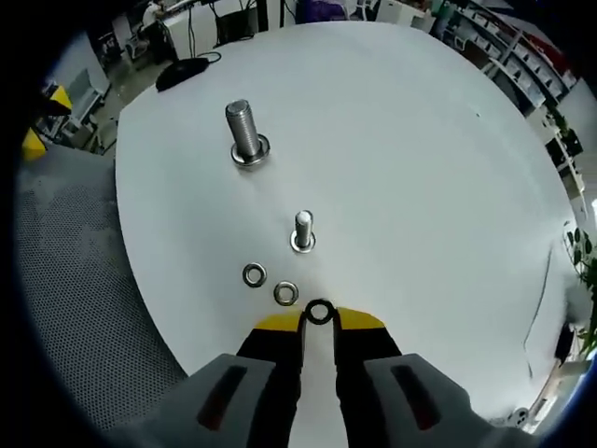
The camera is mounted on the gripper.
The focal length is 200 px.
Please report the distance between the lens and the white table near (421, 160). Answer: about 189 millimetres
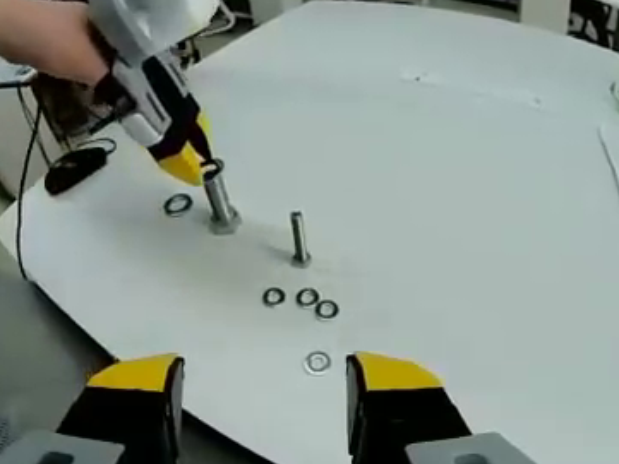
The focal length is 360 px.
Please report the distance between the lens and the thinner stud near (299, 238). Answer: about 307 millimetres
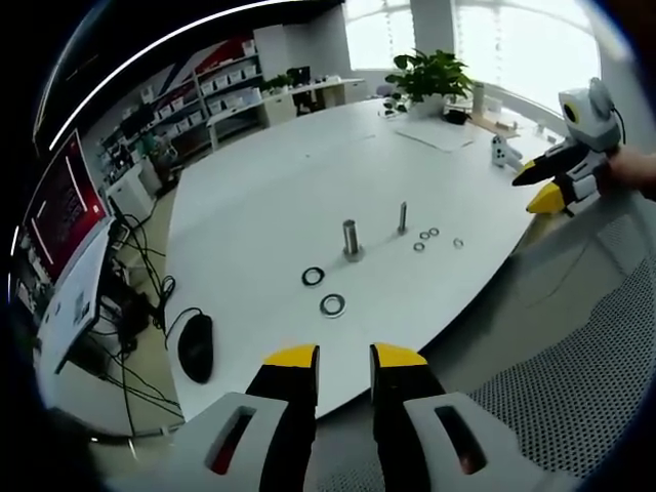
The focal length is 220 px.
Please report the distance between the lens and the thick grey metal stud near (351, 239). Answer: about 310 millimetres
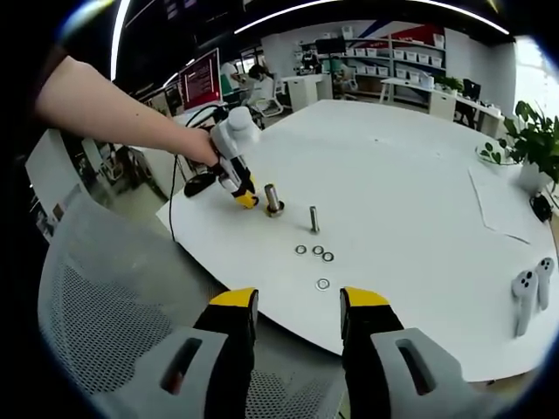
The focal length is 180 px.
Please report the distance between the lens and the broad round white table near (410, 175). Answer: about 391 millimetres
